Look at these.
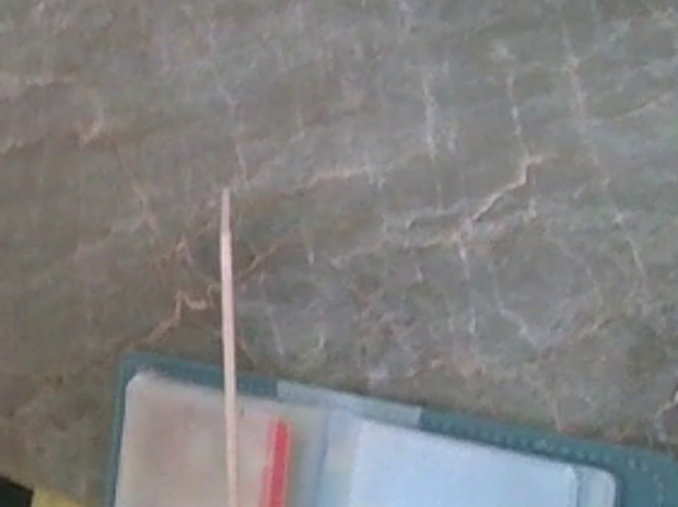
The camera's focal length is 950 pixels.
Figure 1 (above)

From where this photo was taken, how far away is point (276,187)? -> 0.255 m
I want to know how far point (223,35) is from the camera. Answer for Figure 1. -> 0.270 m
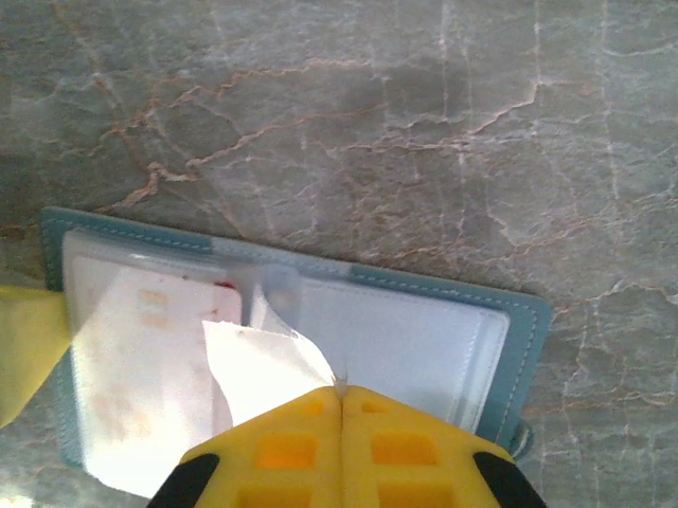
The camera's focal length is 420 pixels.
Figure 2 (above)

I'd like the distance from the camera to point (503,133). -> 0.105 m
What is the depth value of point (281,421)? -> 0.074 m
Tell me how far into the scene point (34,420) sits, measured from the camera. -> 0.164 m
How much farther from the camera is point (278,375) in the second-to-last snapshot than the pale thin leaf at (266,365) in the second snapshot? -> 0.125 m
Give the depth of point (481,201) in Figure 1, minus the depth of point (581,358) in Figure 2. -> 0.101 m
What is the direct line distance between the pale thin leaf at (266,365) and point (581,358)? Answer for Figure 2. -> 0.094 m
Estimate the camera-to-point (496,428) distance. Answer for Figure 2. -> 0.134 m
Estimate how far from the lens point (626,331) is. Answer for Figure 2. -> 0.118 m
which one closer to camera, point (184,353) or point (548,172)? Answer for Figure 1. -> point (548,172)
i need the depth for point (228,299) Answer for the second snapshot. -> 0.117 m
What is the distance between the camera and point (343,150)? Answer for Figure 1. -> 0.245 m
